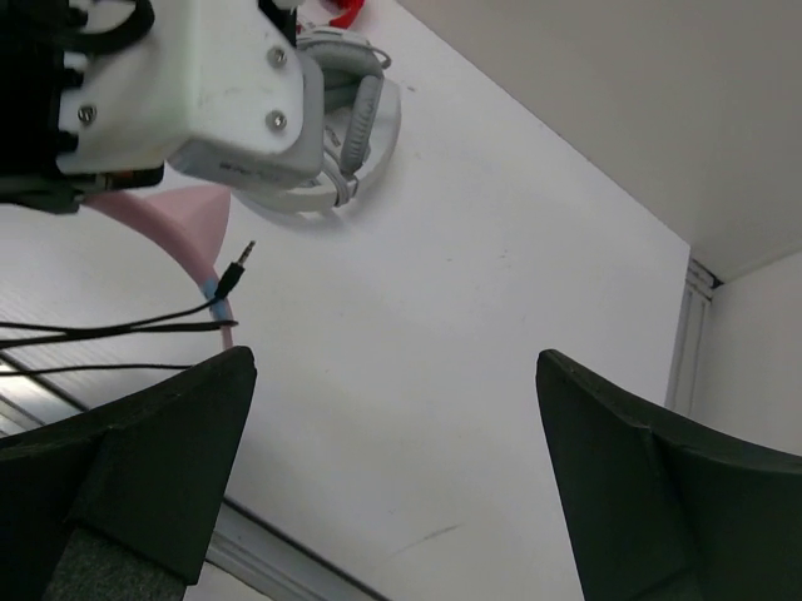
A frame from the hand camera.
Prompt: How long is a straight line from the fingertips to the headphones @ (360,100), in centimeters?
Response: Measured from the fingertips, the headphones @ (360,100) is 42.6 cm away.

Prompt: The gripper needs to line up with the cat ear @ (198,209); what side-to-side move does that take, in centimeters?
Response: The arm's lateral step to align the jaws with the cat ear @ (198,209) is 11.0 cm left.

Prompt: What's the camera's distance to the cat ear @ (198,209), in centimeters?
Response: The z-distance from the camera to the cat ear @ (198,209) is 26.4 cm.

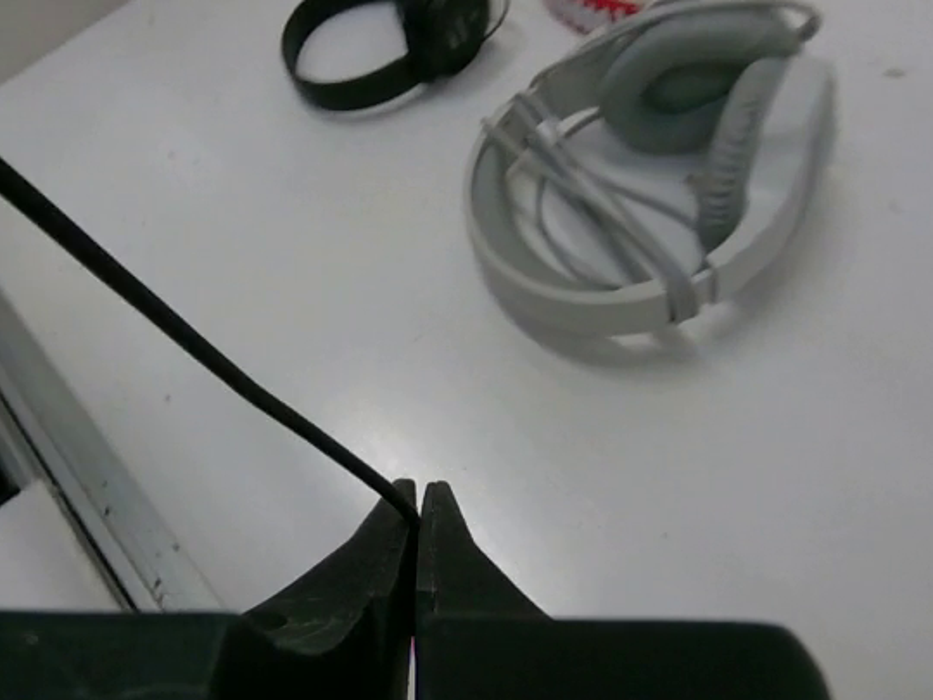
Prompt: How long is a straight line from the fingertips to the silver metal strip @ (158,574), in centimeters?
Response: Measured from the fingertips, the silver metal strip @ (158,574) is 29.0 cm away.

